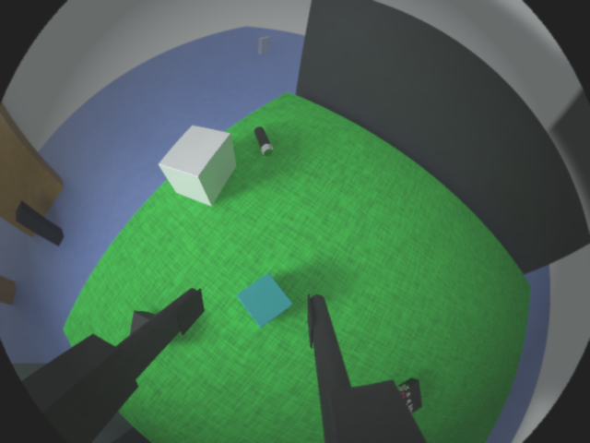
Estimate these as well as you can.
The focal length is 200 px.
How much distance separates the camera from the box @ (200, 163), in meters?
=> 0.238 meters
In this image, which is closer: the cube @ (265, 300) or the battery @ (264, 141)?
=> the cube
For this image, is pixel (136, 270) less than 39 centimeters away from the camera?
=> yes
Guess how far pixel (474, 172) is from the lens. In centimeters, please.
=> 36.3 centimeters
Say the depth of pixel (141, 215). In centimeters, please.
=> 27.5 centimeters
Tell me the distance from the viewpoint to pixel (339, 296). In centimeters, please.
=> 26.6 centimeters
